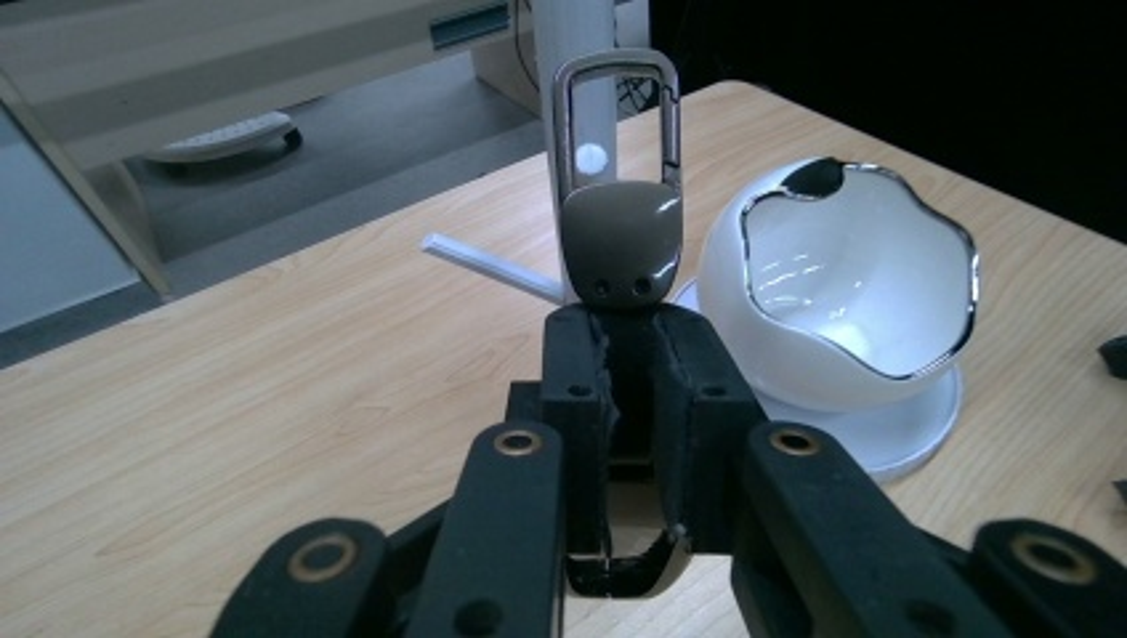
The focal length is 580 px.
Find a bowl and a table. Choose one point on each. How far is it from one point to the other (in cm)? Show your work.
Bowl: pixel (851, 285), depth ≈ 33.6 cm
Table: pixel (267, 400), depth ≈ 35.1 cm
Offset across the image ≈ 35.7 cm
Depth offset = 35.1 - 33.6 = 1.5 cm
Straight-line distance = √(offset across the image² + depth offset²) = √(35.7² + 1.5²) = 35.7 cm
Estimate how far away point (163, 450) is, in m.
0.33
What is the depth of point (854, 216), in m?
0.32
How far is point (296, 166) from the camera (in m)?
1.74
